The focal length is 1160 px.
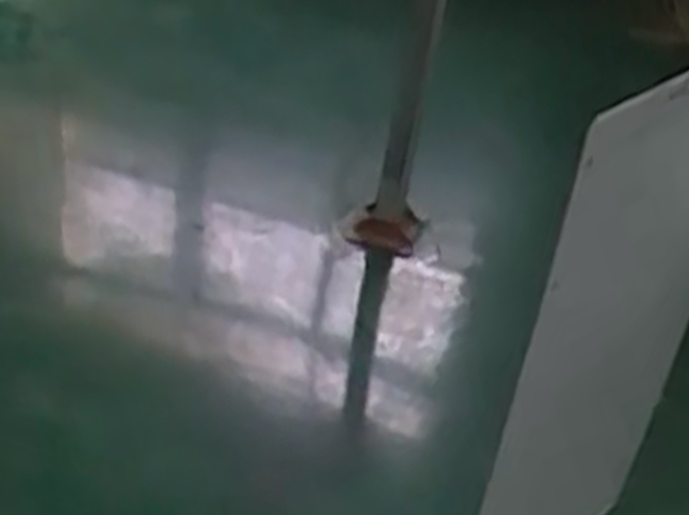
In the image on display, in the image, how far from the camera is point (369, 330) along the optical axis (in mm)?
2621

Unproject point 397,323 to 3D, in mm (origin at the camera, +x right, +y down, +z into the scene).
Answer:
(121, 152, 2684)

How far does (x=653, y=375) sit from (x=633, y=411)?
0.120 feet

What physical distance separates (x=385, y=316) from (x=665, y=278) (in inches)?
67.78

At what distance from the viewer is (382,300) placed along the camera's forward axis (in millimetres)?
2642

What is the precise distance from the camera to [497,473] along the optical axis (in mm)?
910

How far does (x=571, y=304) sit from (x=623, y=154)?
4.58 inches

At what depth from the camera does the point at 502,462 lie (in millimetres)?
902

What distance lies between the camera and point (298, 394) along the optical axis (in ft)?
7.468

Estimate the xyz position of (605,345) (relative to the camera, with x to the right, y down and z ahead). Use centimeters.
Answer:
(20.4, 6.9, 92.2)

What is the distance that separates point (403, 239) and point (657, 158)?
179.3cm

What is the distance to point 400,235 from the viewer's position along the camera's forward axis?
2623 millimetres

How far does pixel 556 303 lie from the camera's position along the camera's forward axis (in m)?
0.827

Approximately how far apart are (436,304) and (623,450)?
1637 mm

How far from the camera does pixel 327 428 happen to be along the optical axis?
7.076 ft

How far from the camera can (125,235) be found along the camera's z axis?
2.746m

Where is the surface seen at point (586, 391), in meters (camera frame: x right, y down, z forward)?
(0.193, 0.107, 0.936)

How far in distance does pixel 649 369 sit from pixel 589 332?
147 millimetres
